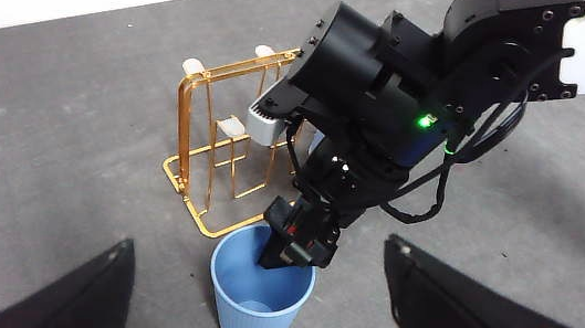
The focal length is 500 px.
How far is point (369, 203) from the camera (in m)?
0.363
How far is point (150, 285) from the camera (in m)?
0.499
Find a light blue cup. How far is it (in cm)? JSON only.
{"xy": [258, 299], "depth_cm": 47.7}
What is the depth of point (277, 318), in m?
0.379
